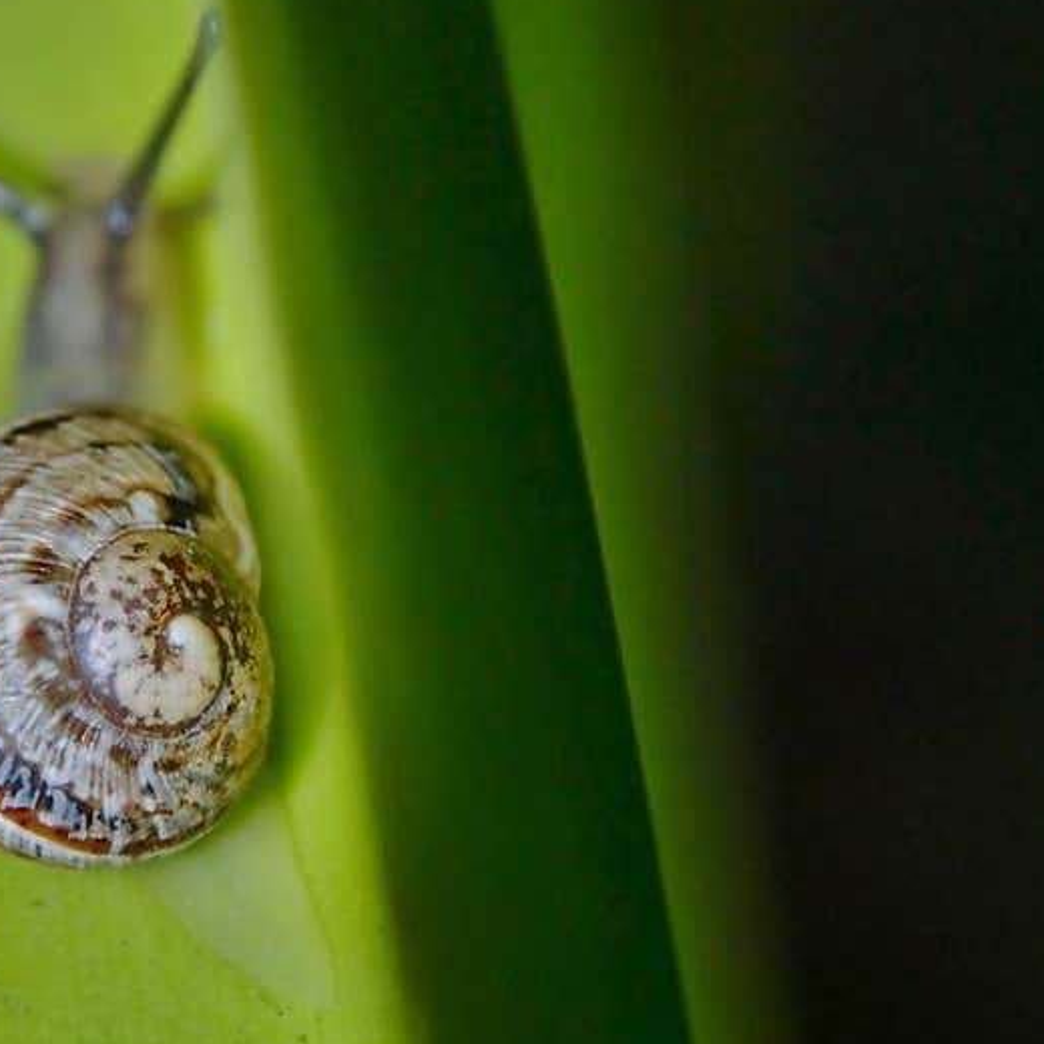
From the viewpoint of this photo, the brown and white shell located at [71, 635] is 0.062 m away.
